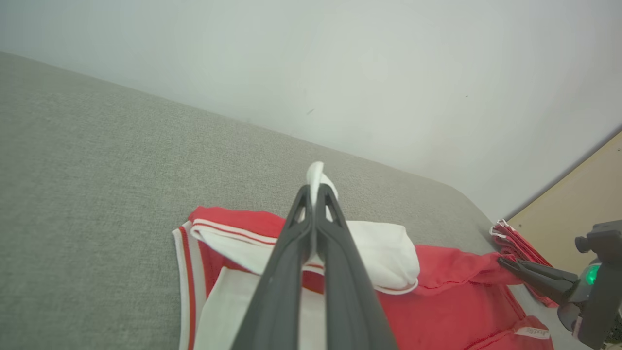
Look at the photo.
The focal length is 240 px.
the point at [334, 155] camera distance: 41.2 centimetres
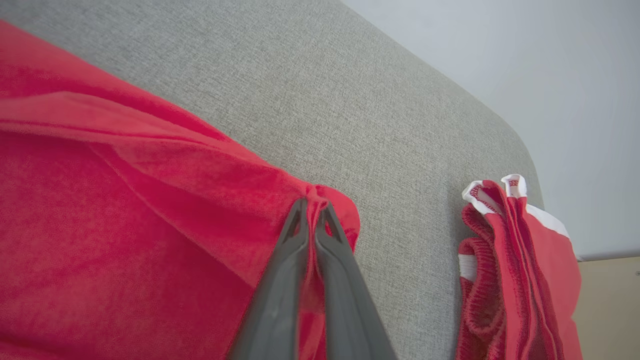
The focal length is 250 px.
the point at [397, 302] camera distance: 14.6 centimetres
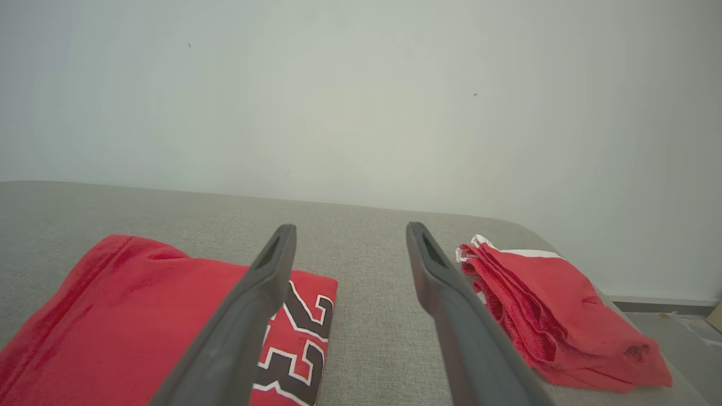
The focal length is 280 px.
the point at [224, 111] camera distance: 57.2 centimetres
